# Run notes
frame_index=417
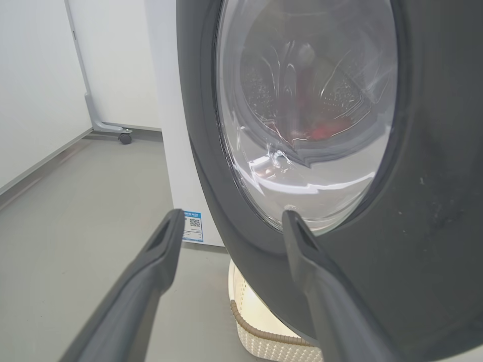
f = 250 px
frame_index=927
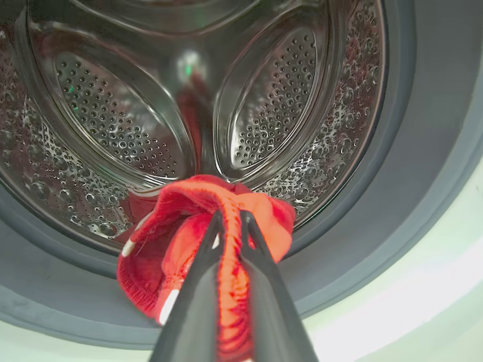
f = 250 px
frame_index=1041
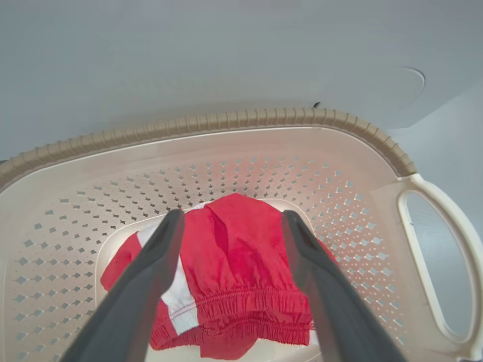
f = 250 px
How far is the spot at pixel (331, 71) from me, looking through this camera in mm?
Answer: 215 millimetres
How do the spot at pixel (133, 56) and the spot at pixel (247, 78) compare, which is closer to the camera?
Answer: The spot at pixel (133, 56)
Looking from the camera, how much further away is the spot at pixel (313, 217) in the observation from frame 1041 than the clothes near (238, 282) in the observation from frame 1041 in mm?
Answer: 66 millimetres
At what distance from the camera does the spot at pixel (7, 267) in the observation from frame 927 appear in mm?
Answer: 143 millimetres
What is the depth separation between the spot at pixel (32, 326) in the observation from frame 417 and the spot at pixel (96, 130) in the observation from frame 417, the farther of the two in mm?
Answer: 742 millimetres
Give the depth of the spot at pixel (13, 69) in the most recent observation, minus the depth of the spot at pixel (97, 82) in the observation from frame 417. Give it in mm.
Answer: -958 millimetres
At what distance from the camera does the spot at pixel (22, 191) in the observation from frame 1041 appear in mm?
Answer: 157 millimetres
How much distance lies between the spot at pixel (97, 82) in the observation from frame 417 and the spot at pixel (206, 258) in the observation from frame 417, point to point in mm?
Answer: 982 millimetres
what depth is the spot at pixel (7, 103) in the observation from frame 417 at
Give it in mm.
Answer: 790 millimetres
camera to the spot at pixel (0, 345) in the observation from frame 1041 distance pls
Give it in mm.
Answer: 143 millimetres
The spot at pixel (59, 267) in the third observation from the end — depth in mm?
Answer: 586 millimetres
